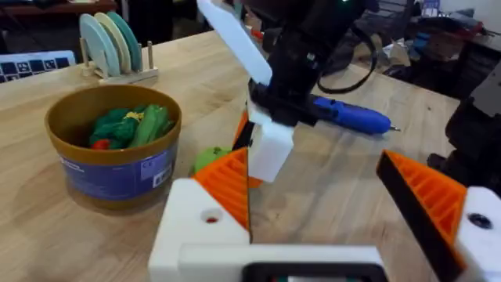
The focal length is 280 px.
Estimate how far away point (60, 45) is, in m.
1.345
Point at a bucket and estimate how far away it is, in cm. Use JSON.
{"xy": [117, 177], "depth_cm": 28.6}
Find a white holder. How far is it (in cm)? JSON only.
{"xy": [127, 78], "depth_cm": 56.8}
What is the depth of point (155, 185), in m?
0.324
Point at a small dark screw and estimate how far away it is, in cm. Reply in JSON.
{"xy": [482, 222], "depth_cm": 11.0}
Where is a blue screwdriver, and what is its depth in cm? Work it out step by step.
Location: (355, 117)
Edge pixels: (353, 129), (360, 106)
Size in pixels = sqrt((360 - 353)^2 + (129 - 106)^2) = 24 px
Actual size: about 4.7 cm
Depth = focal length * actual size / size in pixels = 280 * 4.7 / 24 = 54.8 cm
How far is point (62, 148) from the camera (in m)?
0.268
